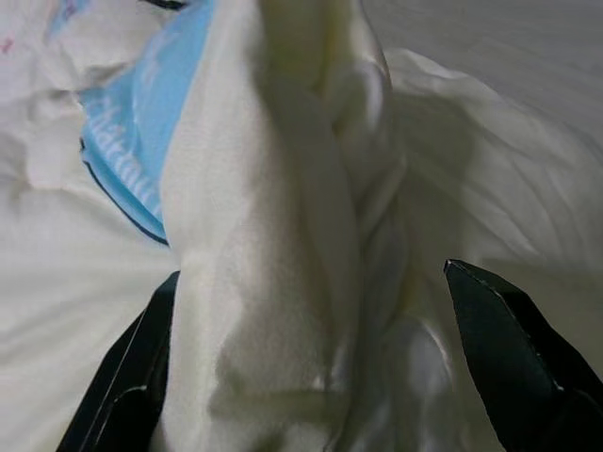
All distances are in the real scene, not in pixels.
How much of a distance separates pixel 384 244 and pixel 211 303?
70 millimetres

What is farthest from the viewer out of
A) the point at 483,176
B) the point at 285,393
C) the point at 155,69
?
the point at 483,176

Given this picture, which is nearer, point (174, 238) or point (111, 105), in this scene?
point (174, 238)

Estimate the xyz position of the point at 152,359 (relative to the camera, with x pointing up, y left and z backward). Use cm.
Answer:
(-2.5, 2.7, -6.8)

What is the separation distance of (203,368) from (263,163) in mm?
37

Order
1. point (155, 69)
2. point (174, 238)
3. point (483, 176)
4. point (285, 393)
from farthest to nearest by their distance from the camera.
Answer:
point (483, 176) → point (155, 69) → point (174, 238) → point (285, 393)

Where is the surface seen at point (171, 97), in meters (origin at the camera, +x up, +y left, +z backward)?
(0.035, 0.037, -0.107)

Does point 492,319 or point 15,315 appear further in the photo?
point 15,315

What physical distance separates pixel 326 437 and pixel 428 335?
59 mm

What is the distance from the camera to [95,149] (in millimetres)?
128

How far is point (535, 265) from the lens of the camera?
6.49 inches

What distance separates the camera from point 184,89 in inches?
4.08

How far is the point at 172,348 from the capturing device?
6.9 cm

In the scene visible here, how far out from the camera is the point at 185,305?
0.071 m

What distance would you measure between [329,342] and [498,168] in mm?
165

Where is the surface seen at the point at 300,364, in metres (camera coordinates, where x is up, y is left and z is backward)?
(-0.024, 0.000, -0.062)

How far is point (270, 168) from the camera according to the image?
70 millimetres

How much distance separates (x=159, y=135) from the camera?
0.356 ft

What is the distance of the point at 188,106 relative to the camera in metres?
0.088

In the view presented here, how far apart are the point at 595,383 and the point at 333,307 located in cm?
4.8

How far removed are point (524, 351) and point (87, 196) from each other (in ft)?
0.470

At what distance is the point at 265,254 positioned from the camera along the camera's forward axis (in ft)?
0.210

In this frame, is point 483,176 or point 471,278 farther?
point 483,176
